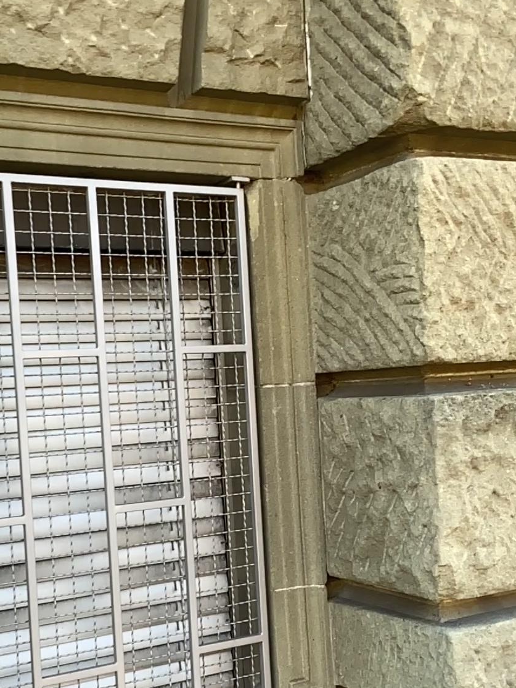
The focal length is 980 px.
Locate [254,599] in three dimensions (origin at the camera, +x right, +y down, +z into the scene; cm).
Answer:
(-1, 65, 247)

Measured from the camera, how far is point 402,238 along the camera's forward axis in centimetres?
216

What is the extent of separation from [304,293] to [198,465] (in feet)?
1.62

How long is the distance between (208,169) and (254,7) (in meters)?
0.39

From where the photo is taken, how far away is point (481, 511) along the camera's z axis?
6.94ft

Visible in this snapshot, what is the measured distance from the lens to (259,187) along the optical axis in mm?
2403

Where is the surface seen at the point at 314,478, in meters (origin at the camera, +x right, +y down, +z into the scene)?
(0.14, 0.33, 2.39)

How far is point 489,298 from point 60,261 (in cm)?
99

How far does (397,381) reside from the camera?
2.28 m

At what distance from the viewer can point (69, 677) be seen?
7.42 ft

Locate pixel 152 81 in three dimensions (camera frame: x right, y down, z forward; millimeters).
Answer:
(-237, -587, 2245)

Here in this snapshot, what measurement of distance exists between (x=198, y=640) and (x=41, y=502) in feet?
1.75

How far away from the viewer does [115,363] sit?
7.74ft

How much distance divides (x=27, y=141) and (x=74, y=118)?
0.38ft

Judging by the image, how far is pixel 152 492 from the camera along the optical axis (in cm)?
239

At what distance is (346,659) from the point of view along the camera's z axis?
233 centimetres

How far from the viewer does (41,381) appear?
2.28 m
